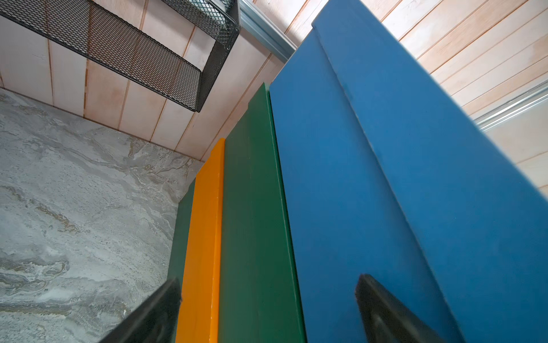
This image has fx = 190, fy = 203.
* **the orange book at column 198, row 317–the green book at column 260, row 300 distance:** 11.1 cm
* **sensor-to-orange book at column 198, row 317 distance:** 22.0 cm
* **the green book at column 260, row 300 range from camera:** 15.7 cm
